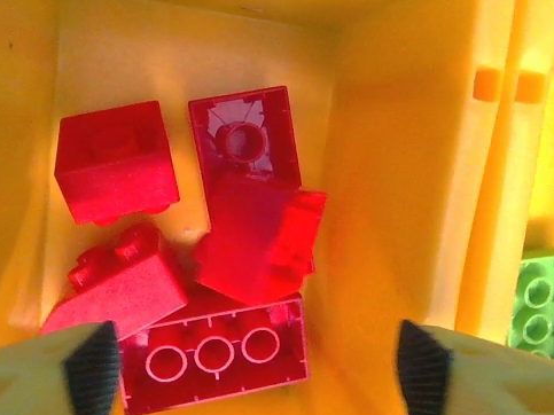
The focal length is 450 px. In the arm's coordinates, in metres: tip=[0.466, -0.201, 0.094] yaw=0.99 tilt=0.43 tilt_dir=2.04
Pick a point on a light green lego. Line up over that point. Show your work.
Light green lego: at (544, 312)
Where the gripper would land: (226, 281)
Error right in the image ≈ 0.139 m
Error up in the image ≈ -0.030 m
Image right, in the arm's axes = (cos(yaw), sin(yaw)) = (cos(0.99), sin(0.99)) = (0.549, 0.836)
Image up, in the arm's axes = (-sin(yaw), cos(yaw)) = (-0.836, 0.549)
Move = error right × image right + error up × image up = 0.139 × (0.549, 0.836) + (-0.030) × (-0.836, 0.549) = (0.101, 0.100) m
Target = tip + move = (0.466, -0.201) + (0.101, 0.100) = (0.567, -0.101) m
Length of the move = √(0.101² + 0.100²) = 0.142 m
Lined up before moving (within 0.02 m)? 0.142 ≥ 0.02, so no
